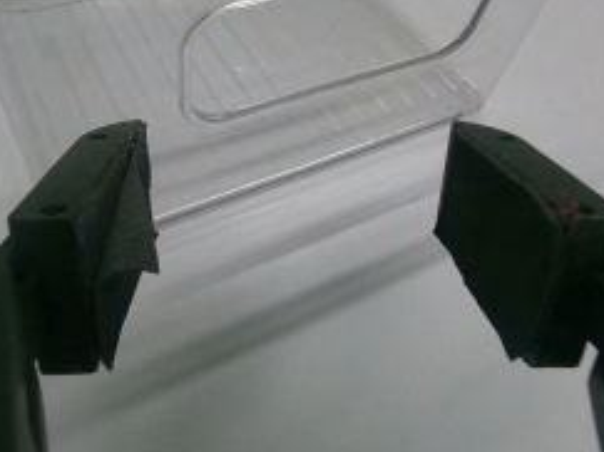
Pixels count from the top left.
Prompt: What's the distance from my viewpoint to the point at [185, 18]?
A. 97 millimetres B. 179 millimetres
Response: A.

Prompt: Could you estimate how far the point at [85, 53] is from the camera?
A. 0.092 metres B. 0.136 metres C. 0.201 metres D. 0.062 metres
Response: A.

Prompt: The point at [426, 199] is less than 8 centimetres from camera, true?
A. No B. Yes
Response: A.

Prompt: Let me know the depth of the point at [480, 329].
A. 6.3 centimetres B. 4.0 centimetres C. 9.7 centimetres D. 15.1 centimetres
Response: D.

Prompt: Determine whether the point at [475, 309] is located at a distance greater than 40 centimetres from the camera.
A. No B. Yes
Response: A.

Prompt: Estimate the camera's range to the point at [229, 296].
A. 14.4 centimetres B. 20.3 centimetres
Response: A.

